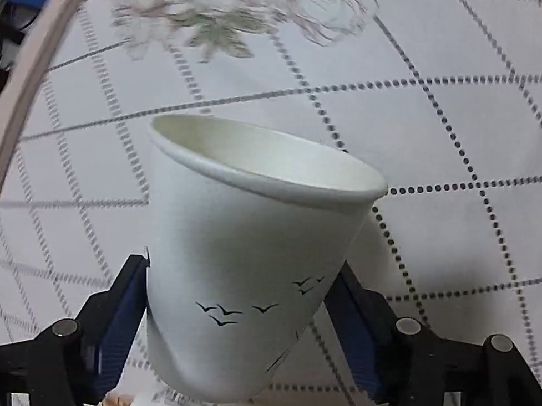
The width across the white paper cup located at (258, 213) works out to 2.1 inches.
